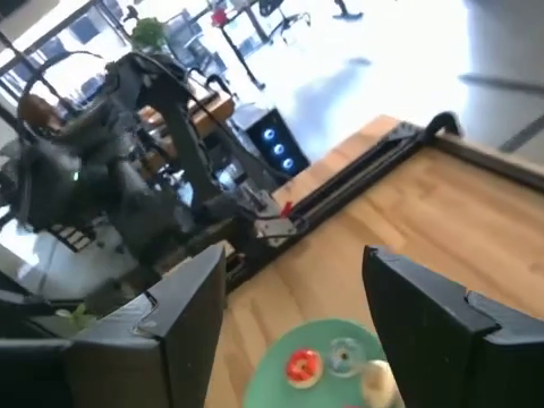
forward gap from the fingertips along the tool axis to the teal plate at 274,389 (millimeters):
264
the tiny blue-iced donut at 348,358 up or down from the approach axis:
down
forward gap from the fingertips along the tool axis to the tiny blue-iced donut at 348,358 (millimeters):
249
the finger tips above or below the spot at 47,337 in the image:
above
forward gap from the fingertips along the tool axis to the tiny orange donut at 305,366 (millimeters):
263
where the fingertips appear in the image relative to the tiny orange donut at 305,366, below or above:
above
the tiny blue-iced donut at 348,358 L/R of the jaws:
right
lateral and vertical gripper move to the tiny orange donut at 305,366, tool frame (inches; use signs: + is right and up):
(+1.5, -11.8)
